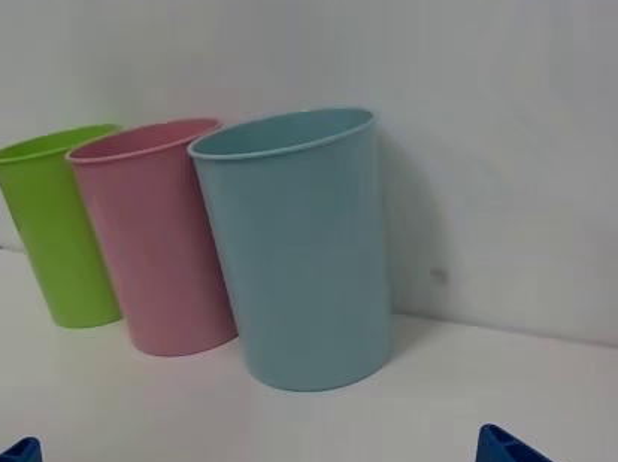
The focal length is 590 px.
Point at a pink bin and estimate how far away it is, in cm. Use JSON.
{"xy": [147, 207], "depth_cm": 55.7}
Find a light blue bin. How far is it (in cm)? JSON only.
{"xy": [299, 227], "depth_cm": 46.0}
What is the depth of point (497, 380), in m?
0.49
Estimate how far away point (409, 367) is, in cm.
53.6
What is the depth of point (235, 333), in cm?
64.3
